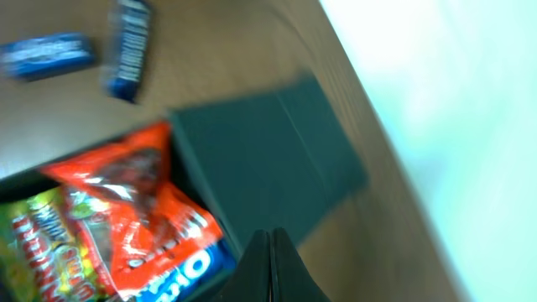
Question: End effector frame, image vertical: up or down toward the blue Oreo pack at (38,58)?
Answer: up

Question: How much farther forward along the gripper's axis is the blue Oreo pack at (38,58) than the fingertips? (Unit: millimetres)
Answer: 243 millimetres

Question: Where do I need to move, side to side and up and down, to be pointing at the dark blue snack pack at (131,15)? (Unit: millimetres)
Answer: 172 millimetres to the left / 84 millimetres up

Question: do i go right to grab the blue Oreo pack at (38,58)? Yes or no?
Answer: no

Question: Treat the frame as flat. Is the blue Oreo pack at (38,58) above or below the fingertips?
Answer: above

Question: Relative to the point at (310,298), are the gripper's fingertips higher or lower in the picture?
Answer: higher

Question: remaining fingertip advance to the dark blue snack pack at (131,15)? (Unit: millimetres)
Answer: 307 millimetres

